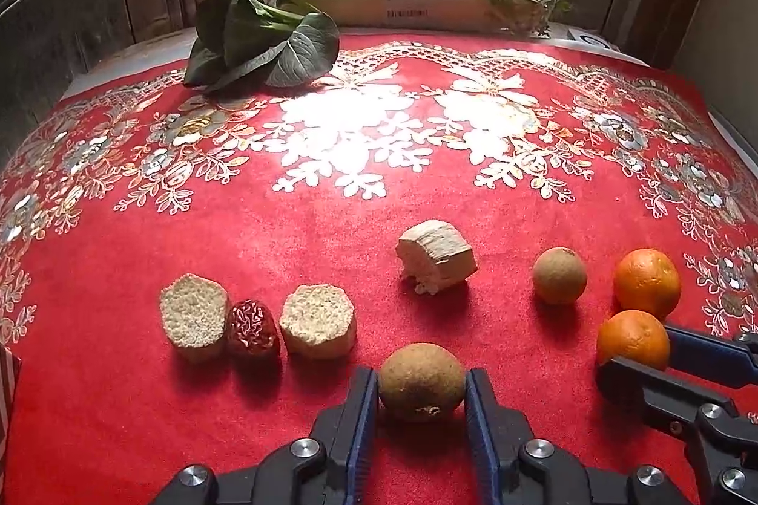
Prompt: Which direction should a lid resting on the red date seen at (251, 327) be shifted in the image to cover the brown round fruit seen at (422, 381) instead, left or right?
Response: Right

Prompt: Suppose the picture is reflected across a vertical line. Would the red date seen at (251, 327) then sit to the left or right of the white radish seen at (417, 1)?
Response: Right

